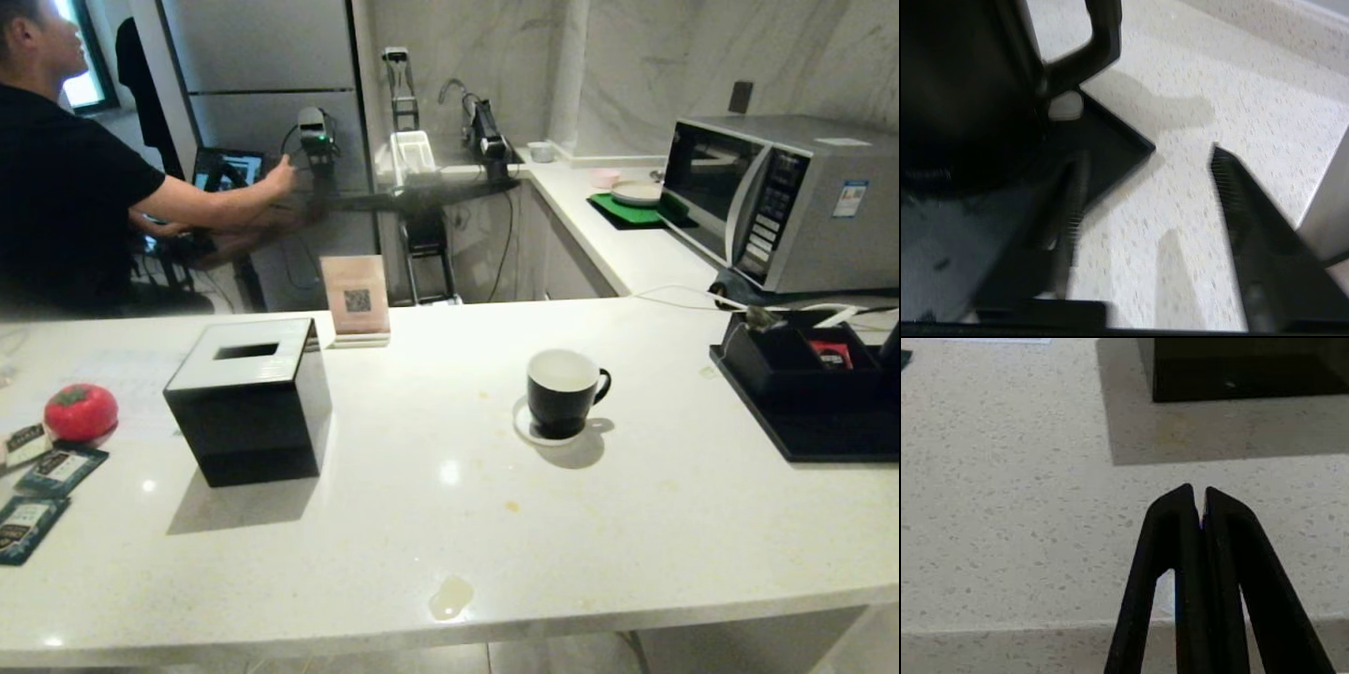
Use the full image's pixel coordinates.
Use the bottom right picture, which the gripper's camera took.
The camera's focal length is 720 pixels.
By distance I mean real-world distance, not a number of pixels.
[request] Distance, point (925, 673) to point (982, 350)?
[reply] 25.8 centimetres.
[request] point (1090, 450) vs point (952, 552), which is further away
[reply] Point (1090, 450).
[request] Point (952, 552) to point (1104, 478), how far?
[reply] 9.4 centimetres.
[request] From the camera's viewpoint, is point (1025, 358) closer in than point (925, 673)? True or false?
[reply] False.
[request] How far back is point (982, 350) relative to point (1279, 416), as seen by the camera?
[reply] 6.6 centimetres.
